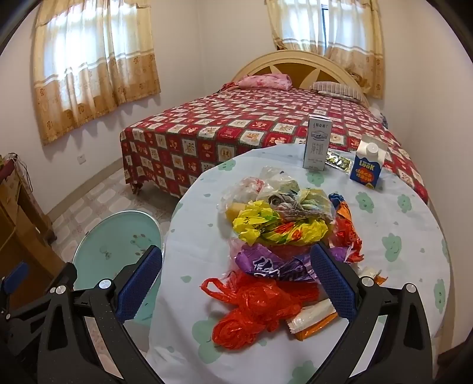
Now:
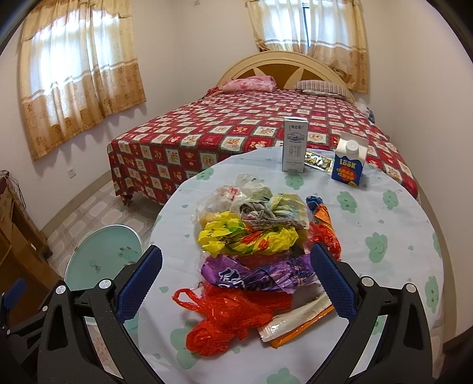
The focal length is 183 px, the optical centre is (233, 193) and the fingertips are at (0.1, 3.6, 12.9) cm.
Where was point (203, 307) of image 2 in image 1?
[234, 297]
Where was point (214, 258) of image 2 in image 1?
[250, 246]
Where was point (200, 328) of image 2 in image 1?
[229, 320]
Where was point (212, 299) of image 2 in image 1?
[245, 288]
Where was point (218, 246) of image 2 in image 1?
[255, 234]
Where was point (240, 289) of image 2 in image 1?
[274, 278]
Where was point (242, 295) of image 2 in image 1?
[277, 285]
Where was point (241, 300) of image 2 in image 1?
[276, 289]
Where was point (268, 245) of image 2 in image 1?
[302, 236]
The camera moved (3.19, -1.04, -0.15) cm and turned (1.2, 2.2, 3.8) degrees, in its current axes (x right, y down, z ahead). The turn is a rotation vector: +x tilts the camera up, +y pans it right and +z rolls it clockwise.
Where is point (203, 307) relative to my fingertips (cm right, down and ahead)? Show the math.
Match in image 1: (234, 297)
Lens distortion: too large to triangulate
Estimated depth: about 16.0 cm
Right of the camera: about -3.1 cm
Down from the camera: about 11.7 cm
Offset = (right, down, depth) - fingertips = (-3.1, 11.7, 16.0) - (0.1, 3.6, 12.9) = (-3.2, 8.1, 3.1) cm
Between the fingers? no
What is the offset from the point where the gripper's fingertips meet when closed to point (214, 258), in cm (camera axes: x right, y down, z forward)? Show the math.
Match in image 1: (250, 246)
Lens distortion: small
Corrected for the turn = (250, 246) rotated by (-1.2, -2.2, -3.8) degrees = (247, 249)
Shift in x = 247 - 214 = 33 px
Pixels from centre = 247 - 233 = 14 px
Depth = (focal length * move right - pixels from centre * move ahead) / shift = (183 * 3.19 - 14 * (-0.15)) / 33 = (583.77 - (-2.1)) / 33 = 585.87 / 33 = 17.8 cm
Right of the camera: about -2.0 cm
Down from the camera: about 6.6 cm
Offset = (right, down, depth) - fingertips = (-2.0, 6.6, 17.8) - (0.1, 3.6, 12.9) = (-2.1, 3.0, 4.9) cm
Between the fingers? no
